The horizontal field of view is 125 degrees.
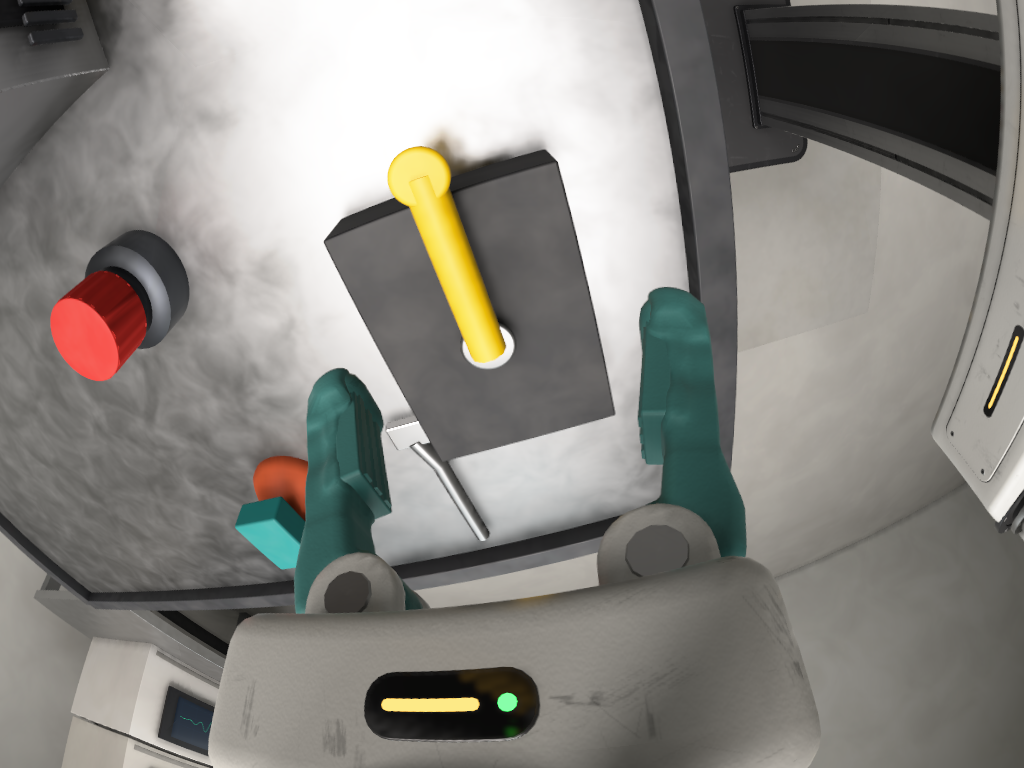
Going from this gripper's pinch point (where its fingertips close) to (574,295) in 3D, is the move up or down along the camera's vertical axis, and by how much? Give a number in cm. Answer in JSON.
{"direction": "up", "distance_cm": 5.6}

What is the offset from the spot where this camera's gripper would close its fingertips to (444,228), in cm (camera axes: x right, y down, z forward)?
(-3.6, -8.3, 13.4)

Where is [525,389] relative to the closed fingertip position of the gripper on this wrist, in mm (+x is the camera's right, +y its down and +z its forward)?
(14, 11, 247)

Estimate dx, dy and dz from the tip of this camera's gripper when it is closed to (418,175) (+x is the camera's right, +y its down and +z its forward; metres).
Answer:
(-0.048, -0.108, 0.114)

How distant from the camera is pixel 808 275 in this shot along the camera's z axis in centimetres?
117.6

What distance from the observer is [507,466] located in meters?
0.496

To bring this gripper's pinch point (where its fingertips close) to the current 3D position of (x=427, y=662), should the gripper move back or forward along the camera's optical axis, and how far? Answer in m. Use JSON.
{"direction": "back", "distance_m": 0.079}

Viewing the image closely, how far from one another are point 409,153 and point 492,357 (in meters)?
0.143

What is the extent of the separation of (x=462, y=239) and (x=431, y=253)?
0.020m

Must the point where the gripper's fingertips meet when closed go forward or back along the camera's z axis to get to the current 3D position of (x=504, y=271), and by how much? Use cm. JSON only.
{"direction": "forward", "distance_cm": 18.5}

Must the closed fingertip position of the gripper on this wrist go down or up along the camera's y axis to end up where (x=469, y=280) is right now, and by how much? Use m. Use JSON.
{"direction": "up", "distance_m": 0.057}

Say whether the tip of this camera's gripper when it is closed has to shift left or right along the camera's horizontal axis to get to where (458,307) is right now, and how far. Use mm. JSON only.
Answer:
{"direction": "left", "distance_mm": 31}

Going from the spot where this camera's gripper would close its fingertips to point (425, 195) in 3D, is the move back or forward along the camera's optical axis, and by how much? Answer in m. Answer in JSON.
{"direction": "forward", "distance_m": 0.121}

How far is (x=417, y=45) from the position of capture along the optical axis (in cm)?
25.0

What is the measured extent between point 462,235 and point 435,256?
20 millimetres

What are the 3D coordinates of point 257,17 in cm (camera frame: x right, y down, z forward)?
(-17.5, -25.1, 21.8)

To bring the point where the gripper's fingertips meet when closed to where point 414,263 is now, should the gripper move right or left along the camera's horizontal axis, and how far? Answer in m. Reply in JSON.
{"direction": "left", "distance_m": 0.061}

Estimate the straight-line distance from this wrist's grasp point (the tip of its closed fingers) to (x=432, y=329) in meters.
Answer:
0.217

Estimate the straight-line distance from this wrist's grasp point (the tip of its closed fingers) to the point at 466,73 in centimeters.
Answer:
24.9

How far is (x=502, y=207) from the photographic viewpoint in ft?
0.920
